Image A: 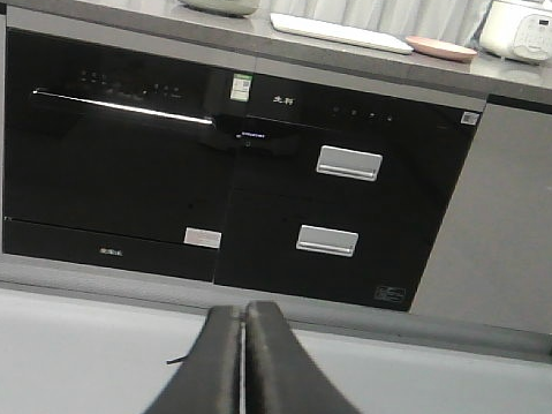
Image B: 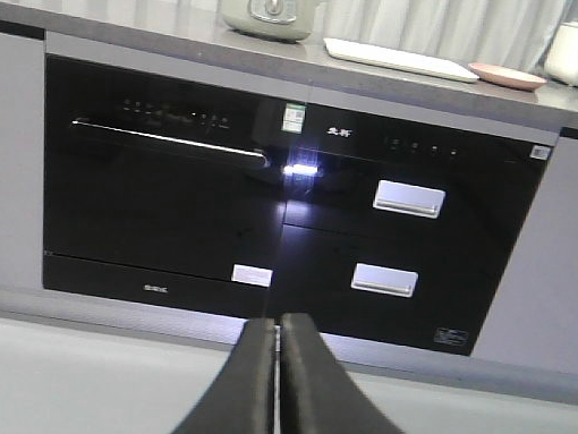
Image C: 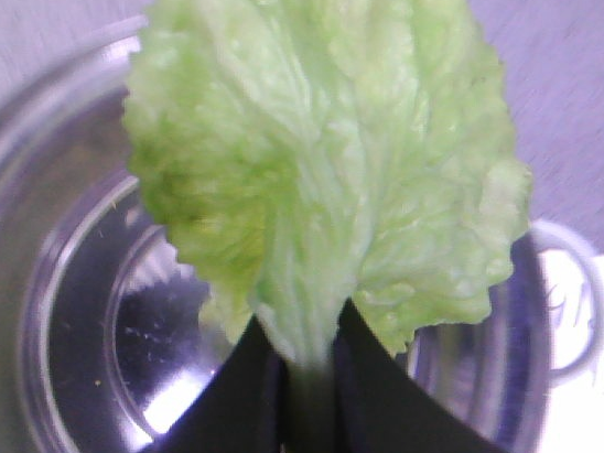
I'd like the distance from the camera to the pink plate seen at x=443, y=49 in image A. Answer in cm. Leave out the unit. 156
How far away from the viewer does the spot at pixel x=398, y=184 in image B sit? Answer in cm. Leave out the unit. 139
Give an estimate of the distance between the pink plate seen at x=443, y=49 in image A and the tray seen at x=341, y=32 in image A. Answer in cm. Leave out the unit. 27
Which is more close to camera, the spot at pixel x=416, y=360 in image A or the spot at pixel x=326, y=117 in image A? spot at pixel x=326, y=117 in image A
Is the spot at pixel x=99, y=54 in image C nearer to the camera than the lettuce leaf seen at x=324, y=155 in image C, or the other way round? lettuce leaf seen at x=324, y=155 in image C
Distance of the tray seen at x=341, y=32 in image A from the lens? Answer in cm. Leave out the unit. 160
